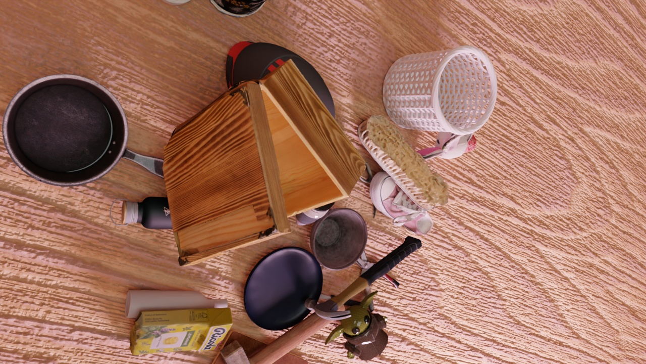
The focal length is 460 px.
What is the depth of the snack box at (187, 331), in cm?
91.3
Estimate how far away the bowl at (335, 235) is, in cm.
107.4
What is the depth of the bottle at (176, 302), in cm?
92.9
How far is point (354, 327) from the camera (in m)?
1.11
